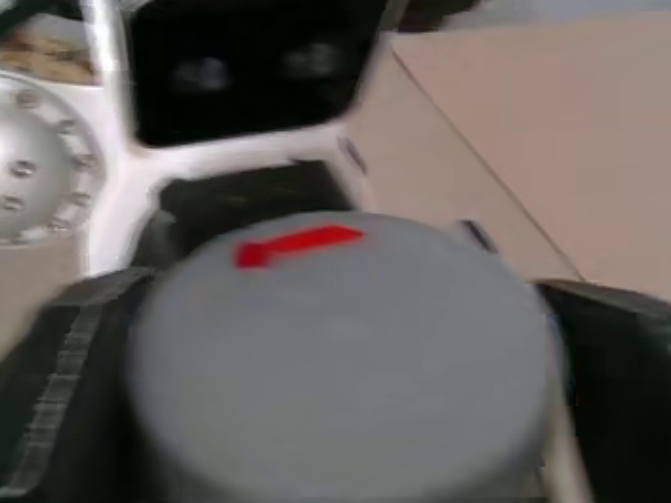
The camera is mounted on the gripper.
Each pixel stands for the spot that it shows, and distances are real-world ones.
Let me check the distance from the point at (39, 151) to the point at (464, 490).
The distance is about 159 mm.
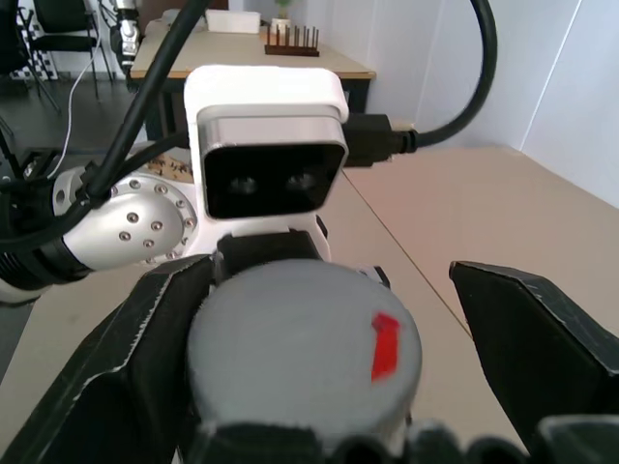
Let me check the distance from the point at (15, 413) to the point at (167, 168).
The distance is about 224 mm.
